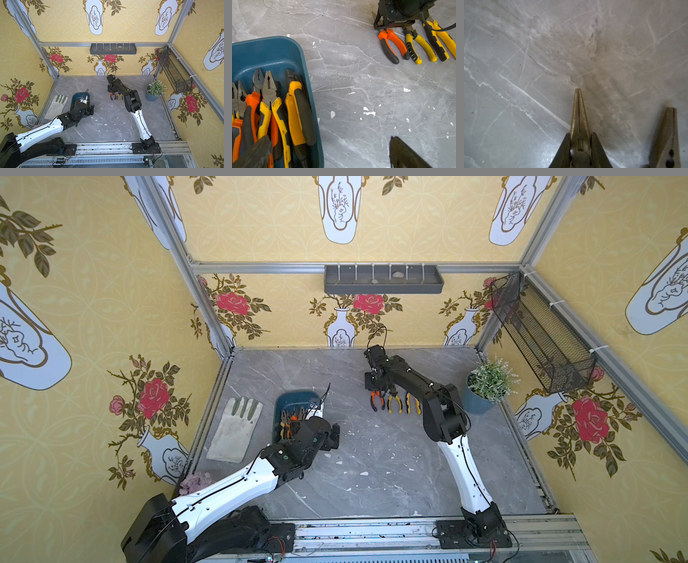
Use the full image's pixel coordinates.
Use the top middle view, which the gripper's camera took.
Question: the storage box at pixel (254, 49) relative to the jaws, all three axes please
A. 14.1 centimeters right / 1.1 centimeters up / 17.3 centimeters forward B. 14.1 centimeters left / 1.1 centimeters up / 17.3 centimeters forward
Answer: B. 14.1 centimeters left / 1.1 centimeters up / 17.3 centimeters forward

